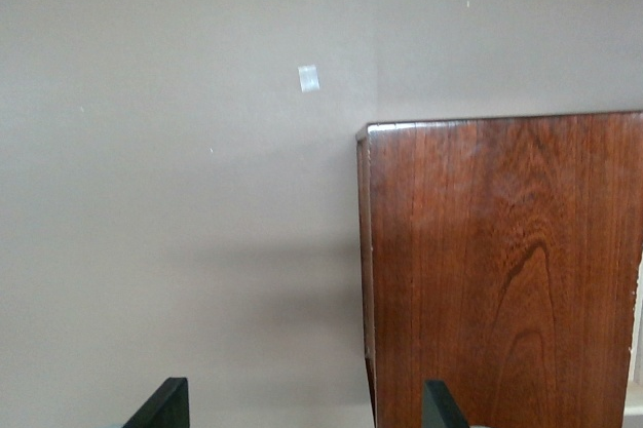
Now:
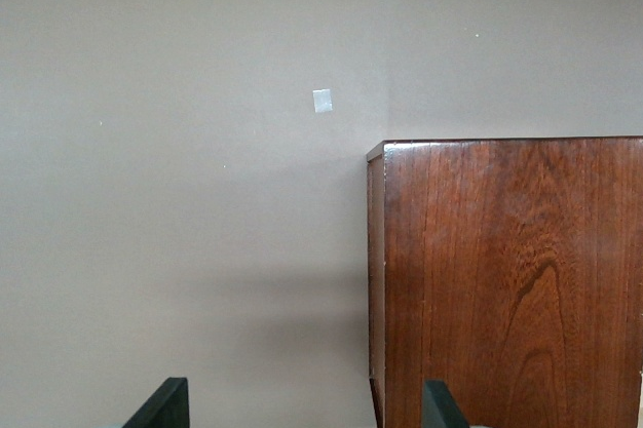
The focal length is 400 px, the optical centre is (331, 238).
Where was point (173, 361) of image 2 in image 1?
[173, 346]
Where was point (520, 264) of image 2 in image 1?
[509, 245]
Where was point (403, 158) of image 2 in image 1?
[387, 141]
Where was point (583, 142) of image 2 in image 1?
[574, 118]
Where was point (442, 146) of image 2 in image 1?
[427, 127]
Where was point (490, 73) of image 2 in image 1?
[482, 44]
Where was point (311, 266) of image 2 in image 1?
[304, 248]
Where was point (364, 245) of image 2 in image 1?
[356, 226]
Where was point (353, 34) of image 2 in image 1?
[339, 6]
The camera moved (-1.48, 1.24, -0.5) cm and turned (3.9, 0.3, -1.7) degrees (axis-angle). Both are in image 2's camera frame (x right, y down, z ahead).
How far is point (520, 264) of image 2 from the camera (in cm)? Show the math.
In image 1: (509, 245)
Lens distortion: small
Without the rotation = (509, 245) rotated by (-3.9, -0.3, 1.7) degrees = (507, 278)
Shift in y = 278 - 264 = 14 px
Pixels from centre = 278 - 238 = 40 px
Depth = (focal length * move down - pixels from centre * move ahead) / shift = (400 * 1.24 - 40 * (-0.5)) / 14 = (496 - (-20)) / 14 = 516 / 14 = 36.9 cm
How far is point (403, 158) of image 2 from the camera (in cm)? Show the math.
In image 1: (387, 141)
Lens distortion: small
Without the rotation = (387, 141) rotated by (-3.9, -0.3, 1.7) degrees = (387, 171)
Shift in x = 387 - 403 = -16 px
Pixels from centre = 387 - 331 = 56 px
Depth = (focal length * move right - pixels from centre * move ahead) / shift = (400 * (-1.48) - 56 * (-0.5)) / (-16) = (-592 - (-28)) / (-16) = -564 / (-16) = 35.2 cm
